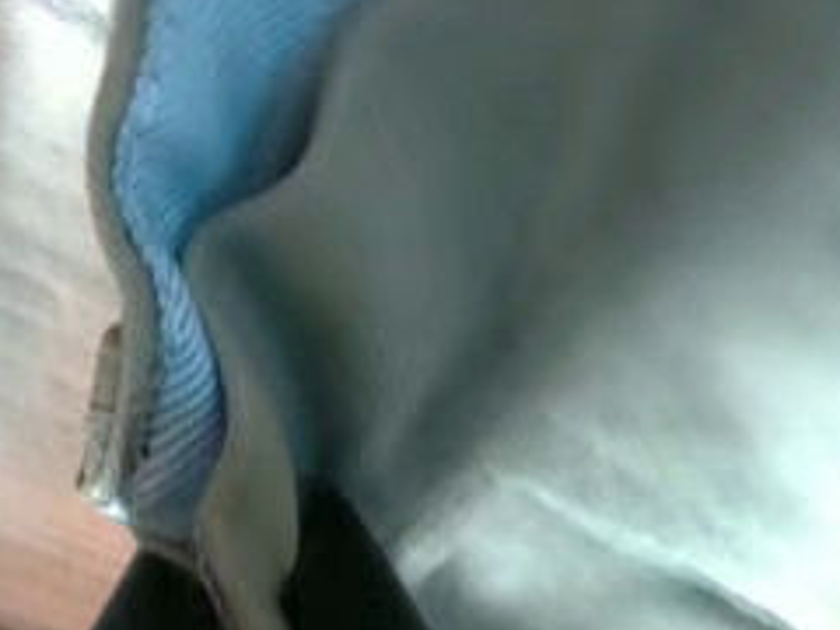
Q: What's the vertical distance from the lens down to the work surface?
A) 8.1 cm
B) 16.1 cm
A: A) 8.1 cm
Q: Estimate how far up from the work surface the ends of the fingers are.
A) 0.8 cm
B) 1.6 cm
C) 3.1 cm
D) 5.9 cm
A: C) 3.1 cm
